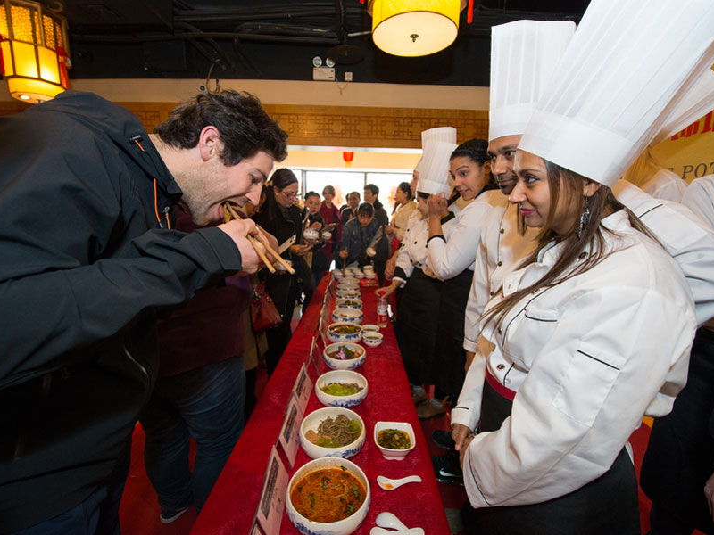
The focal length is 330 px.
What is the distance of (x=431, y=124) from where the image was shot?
4759mm

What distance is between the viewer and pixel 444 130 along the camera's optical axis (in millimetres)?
2724

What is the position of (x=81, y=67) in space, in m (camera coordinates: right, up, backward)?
(-3.91, 2.85, -4.71)

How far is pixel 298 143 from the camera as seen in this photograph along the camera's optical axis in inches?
190

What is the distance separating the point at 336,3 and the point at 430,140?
2.32 m

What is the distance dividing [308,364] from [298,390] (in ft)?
0.57

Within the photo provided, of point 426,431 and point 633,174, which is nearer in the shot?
point 633,174

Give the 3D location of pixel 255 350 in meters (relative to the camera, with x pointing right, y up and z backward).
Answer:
(-0.64, -0.53, -2.08)

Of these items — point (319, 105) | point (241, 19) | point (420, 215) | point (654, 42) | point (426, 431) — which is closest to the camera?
point (654, 42)

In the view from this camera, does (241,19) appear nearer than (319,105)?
Yes

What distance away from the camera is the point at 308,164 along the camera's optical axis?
896 cm

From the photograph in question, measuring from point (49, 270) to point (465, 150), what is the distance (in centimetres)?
197

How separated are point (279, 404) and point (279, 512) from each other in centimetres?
53

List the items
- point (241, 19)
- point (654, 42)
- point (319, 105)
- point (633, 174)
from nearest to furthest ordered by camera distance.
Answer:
point (654, 42), point (633, 174), point (241, 19), point (319, 105)

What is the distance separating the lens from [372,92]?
4715mm

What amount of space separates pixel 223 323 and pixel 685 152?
2962 millimetres

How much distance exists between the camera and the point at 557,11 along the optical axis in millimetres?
3923

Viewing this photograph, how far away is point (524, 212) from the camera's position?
2.98 feet

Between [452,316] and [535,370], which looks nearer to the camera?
[535,370]

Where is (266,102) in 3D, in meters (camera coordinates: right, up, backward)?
(-1.29, 2.37, -4.69)

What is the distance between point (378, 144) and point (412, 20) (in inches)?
105

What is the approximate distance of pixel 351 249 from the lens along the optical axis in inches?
200

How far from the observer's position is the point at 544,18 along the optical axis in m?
3.91
